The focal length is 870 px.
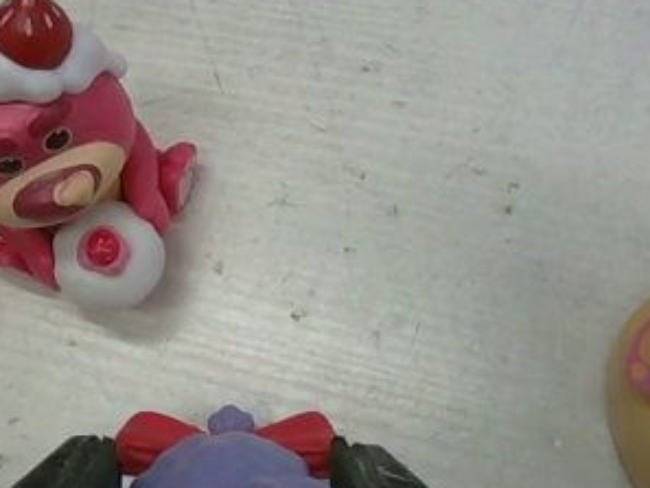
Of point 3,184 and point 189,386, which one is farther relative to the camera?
point 189,386

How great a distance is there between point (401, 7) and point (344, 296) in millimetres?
70

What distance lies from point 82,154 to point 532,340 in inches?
3.85

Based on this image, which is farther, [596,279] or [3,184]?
[596,279]

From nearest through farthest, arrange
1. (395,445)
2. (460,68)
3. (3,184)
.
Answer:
(3,184) → (395,445) → (460,68)

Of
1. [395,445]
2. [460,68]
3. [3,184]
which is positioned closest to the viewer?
[3,184]

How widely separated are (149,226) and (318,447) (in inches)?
2.16

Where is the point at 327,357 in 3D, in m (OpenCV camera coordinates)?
(0.000, 0.024, 0.182)

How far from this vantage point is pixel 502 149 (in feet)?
0.639

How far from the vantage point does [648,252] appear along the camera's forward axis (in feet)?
0.613

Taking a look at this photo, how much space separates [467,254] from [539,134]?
3.2cm

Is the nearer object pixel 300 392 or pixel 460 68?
pixel 300 392

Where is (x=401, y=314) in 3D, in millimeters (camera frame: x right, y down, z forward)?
(16, 15, 184)

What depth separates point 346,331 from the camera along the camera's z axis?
18.4 cm

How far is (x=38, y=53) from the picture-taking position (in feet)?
0.452

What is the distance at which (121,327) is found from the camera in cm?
18.5

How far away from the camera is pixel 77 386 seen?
18.1cm

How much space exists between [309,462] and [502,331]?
0.181 ft

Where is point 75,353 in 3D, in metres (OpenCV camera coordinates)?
(-0.055, 0.024, 0.184)

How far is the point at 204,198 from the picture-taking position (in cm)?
19.4

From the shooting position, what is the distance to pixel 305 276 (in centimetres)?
18.7

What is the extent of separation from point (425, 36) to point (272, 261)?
6.3 centimetres

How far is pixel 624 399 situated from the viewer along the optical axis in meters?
0.166
